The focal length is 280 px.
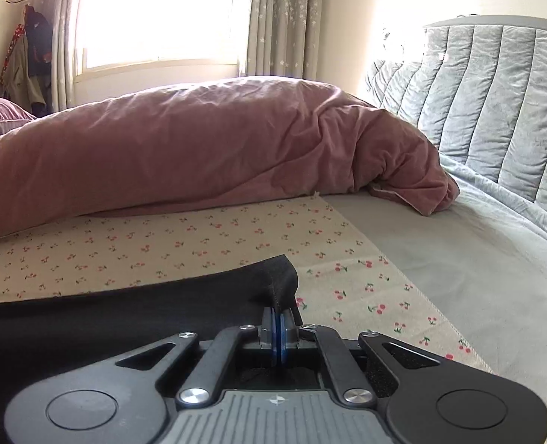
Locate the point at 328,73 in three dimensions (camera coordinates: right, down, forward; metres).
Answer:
(0.415, -1.180, 1.948)

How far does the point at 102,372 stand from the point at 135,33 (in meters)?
2.468

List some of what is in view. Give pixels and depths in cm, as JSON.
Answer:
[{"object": "cherry-print sheet", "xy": [163, 238], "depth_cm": 35.2}]

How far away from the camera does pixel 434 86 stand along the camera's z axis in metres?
0.840

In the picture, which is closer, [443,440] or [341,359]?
[443,440]

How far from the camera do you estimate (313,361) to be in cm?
8.4

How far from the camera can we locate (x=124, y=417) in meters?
0.041

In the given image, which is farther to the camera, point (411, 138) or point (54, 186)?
point (411, 138)

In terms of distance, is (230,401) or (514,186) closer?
(230,401)

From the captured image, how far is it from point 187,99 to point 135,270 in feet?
0.990

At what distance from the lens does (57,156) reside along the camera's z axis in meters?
0.322

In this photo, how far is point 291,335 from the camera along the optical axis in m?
0.093

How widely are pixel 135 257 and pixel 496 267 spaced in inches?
19.84

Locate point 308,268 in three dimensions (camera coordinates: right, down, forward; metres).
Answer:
(0.039, 0.051, 0.305)

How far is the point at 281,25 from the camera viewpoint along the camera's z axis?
176.7 centimetres

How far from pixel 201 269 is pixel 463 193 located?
0.658 metres

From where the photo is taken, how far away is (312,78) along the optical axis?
6.773 feet

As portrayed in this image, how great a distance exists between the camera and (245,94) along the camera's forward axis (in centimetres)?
47.8
